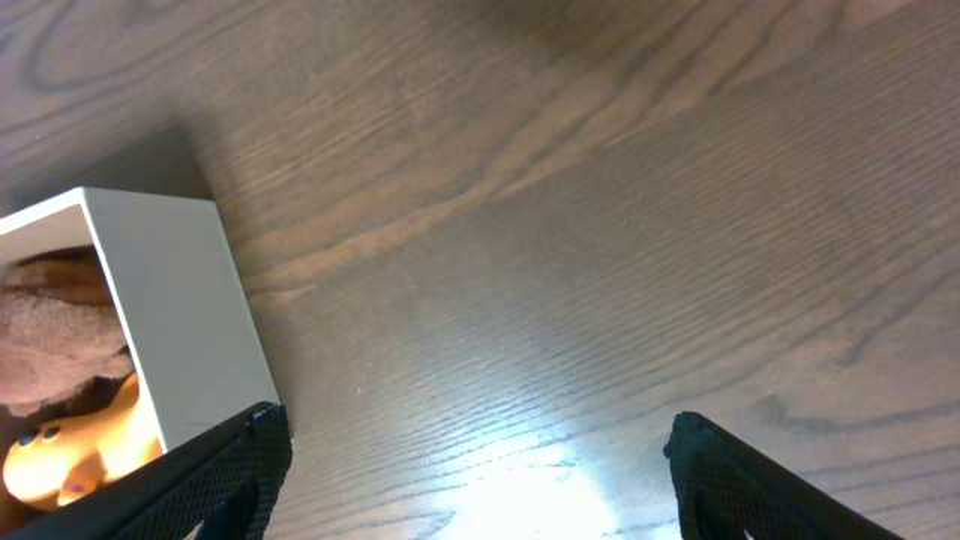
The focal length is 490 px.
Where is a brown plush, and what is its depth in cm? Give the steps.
Position in the image: (62, 330)
Edges: (29, 261), (71, 397)
Apparent span = √((71 - 29)² + (397 - 261)²) = 142 px
Real span ≈ 9.6 cm
Distance from the camera = focal length · real span / apparent span = 490 · 9.6 / 142 = 33.1 cm
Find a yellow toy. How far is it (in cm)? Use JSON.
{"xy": [75, 455], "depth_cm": 30.5}
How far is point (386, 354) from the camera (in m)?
0.336
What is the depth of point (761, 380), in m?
0.294
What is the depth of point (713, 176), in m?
0.293
